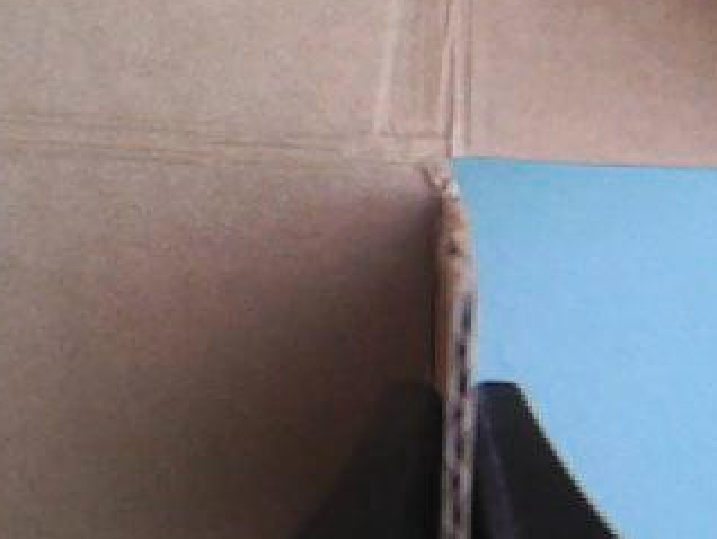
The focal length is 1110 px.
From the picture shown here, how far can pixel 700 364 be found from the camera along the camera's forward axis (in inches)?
13.38

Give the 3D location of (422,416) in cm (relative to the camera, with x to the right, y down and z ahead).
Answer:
(0.6, 1.4, 11.0)

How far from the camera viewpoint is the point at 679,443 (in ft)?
1.089

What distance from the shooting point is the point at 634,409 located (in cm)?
32.7

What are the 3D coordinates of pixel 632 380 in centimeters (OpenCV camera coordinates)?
(8.1, 3.3, 32.9)

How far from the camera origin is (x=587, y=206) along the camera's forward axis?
0.333 m

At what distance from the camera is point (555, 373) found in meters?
0.318

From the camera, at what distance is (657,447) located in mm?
328

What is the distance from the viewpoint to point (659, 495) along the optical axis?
32.6 cm

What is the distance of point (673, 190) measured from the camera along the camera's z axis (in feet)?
1.142

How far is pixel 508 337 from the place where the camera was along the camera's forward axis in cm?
31.4
